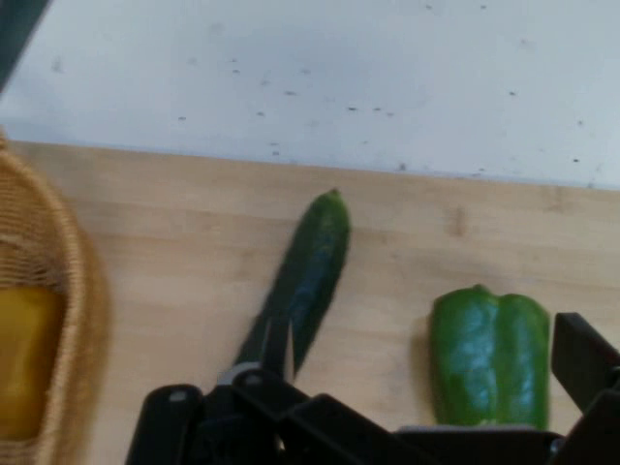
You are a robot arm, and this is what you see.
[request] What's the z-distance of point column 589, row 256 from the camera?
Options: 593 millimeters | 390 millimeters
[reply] 390 millimeters
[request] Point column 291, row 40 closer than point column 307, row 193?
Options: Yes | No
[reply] No
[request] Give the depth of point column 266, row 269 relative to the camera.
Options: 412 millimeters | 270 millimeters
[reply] 412 millimeters
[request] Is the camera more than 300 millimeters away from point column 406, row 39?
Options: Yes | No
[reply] Yes
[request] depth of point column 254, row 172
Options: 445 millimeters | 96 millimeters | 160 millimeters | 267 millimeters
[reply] 445 millimeters
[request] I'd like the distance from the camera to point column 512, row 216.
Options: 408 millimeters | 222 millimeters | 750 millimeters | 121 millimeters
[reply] 408 millimeters
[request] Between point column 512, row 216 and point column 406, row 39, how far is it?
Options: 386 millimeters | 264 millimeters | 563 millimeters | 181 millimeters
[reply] 181 millimeters
